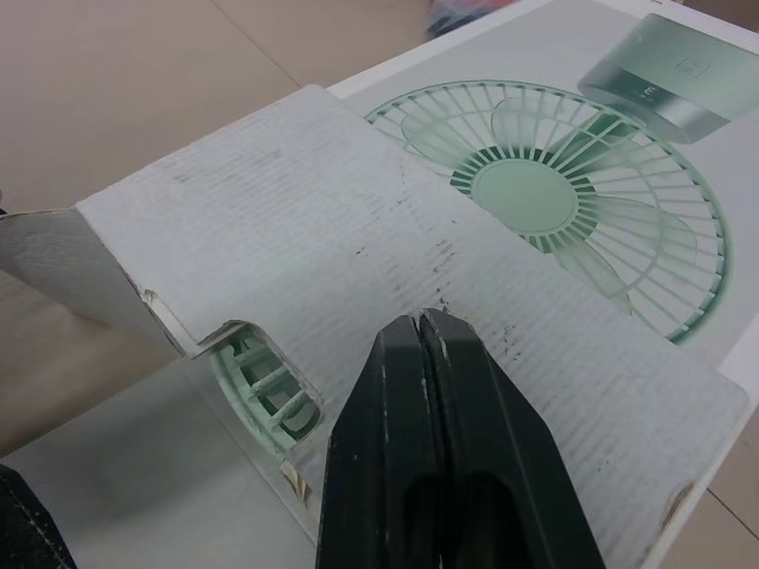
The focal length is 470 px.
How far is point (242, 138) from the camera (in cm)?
13.7
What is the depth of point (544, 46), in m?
0.181
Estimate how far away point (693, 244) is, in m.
0.124
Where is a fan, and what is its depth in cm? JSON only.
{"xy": [573, 174], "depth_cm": 13.8}
